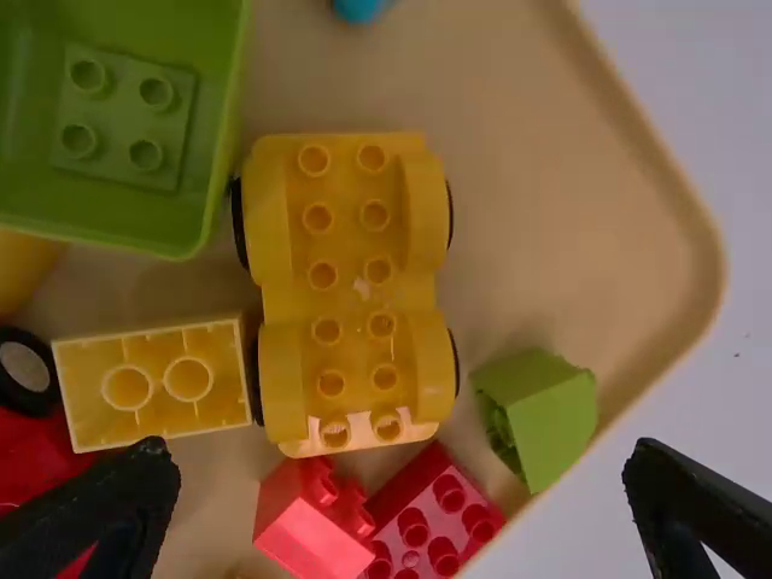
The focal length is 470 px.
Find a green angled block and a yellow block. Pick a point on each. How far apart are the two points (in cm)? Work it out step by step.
Green angled block: pixel (543, 417), depth ≈ 14.8 cm
Yellow block: pixel (158, 384), depth ≈ 13.4 cm
Gap across the image ≈ 11.5 cm
Depth gap = 14.8 - 13.4 = 1.4 cm
Distance = sqrt(gap across the image^2 + depth gap^2) = sqrt(11.5^2 + 1.4^2) = 11.6 cm
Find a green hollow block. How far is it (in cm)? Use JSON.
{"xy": [127, 122], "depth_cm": 12.4}
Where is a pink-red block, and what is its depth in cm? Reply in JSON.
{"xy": [310, 519], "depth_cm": 13.6}
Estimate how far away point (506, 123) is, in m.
0.165
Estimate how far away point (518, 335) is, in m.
0.175
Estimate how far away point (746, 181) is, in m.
0.189
